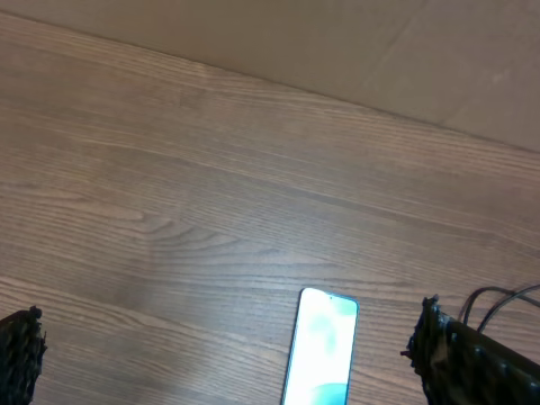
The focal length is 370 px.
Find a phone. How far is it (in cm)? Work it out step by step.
Location: (323, 349)
Endpoints: (290, 345), (352, 355)
Size in the image = sqrt((352 - 290)^2 + (355 - 345)^2) = 63 px
Actual size: about 7.9 cm
Depth = focal length * actual size / size in the image = 370 * 7.9 / 63 = 46.4 cm
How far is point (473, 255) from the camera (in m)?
0.511
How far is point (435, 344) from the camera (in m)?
0.086
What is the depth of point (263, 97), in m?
0.560
